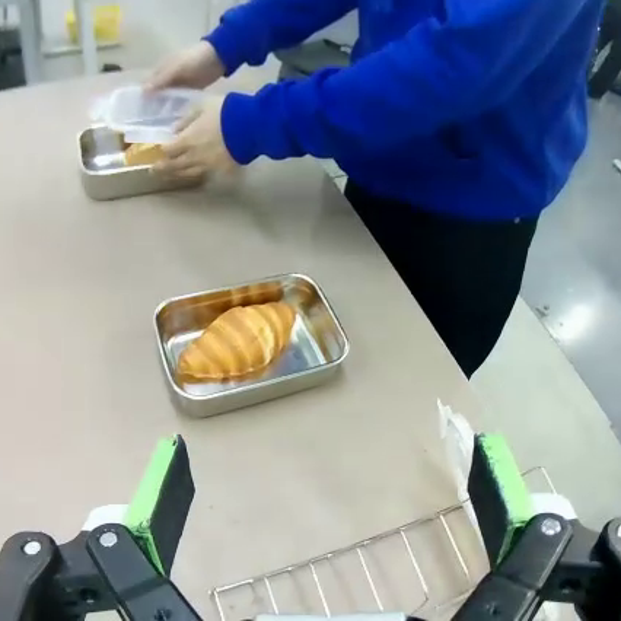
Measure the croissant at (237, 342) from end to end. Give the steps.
Real span ≈ 11.2 cm
Opposite edges: (186, 349), (289, 336)
Apparent span = √((289 - 186)² + (349 - 336)²) = 104 px
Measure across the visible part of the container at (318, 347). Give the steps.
Real span ≈ 12.6 cm
Opposite edges: (238, 286), (266, 400)
Apparent span = √((266 - 238)² + (400 - 286)²) = 117 px
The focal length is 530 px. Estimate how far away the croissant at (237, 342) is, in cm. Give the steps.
Distance = focal length · real span / apparent span = 530 · 11.2 / 104 = 57.1 cm
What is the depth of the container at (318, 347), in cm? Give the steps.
Distance = focal length · real span / apparent span = 530 · 12.6 / 117 = 57.1 cm
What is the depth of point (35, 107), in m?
0.863
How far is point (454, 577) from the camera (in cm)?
43.2
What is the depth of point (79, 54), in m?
2.711
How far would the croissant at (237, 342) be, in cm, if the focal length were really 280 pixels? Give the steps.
Distance = focal length · real span / apparent span = 280 · 11.2 / 104 = 30.2 cm
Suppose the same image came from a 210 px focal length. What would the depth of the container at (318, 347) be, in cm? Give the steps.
Distance = focal length · real span / apparent span = 210 · 12.6 / 117 = 22.6 cm
